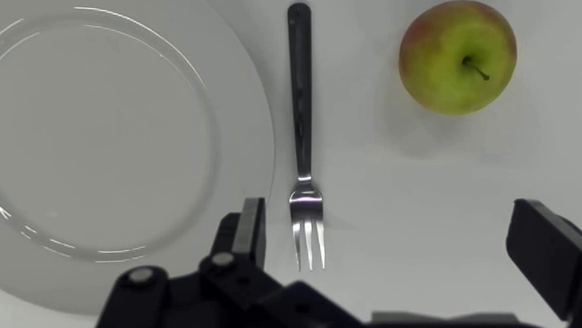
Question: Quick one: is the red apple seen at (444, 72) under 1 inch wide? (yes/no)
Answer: No

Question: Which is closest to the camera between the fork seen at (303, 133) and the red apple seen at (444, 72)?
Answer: red apple

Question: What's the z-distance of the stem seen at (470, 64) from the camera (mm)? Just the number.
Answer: 255

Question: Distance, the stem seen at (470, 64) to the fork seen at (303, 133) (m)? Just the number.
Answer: 0.119

